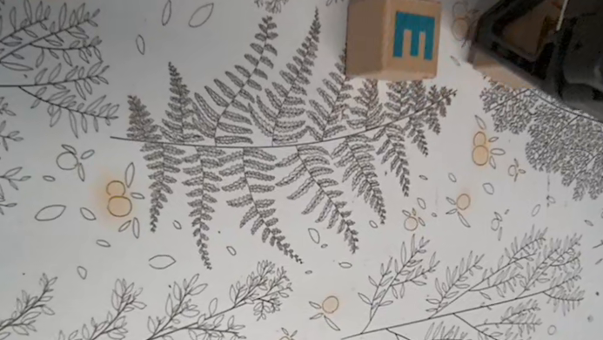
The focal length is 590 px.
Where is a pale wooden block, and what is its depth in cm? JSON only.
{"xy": [392, 22], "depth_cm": 23.7}
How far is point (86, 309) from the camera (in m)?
0.231
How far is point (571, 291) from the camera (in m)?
0.360
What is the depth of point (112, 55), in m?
0.218
